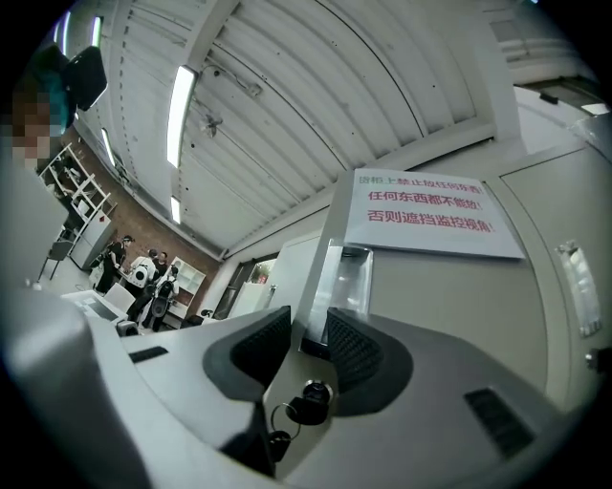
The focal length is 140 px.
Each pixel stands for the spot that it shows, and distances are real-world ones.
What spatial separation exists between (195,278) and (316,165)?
4596 millimetres

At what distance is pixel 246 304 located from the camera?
91.36 inches

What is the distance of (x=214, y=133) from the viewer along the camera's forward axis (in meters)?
0.874

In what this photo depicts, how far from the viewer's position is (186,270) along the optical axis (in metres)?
3.491

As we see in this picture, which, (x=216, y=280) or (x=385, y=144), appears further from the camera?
(x=216, y=280)

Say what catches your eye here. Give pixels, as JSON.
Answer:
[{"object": "dangling black key", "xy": [279, 445]}]

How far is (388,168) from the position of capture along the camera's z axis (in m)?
0.995

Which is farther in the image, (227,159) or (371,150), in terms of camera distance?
(227,159)

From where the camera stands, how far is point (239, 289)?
286.3cm

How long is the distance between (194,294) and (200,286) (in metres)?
0.314

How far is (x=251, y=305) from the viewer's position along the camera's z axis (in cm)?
215.3

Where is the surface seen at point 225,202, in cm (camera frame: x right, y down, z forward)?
(-149.1, -64.6, 230.8)

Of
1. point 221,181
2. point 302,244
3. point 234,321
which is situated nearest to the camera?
point 234,321

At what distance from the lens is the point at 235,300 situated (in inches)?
105.46

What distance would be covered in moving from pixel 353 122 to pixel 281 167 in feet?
2.844

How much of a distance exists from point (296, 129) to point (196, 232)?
4.453m

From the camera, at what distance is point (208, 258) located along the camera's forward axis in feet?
13.531

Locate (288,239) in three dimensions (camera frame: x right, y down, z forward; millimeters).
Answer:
(-307, -2, 2074)
